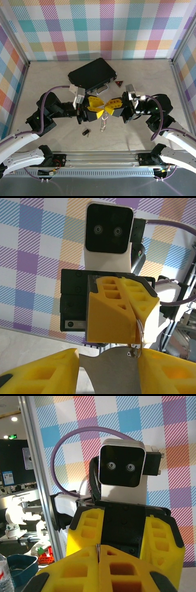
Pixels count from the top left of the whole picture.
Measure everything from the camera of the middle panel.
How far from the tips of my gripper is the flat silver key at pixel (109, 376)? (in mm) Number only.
15
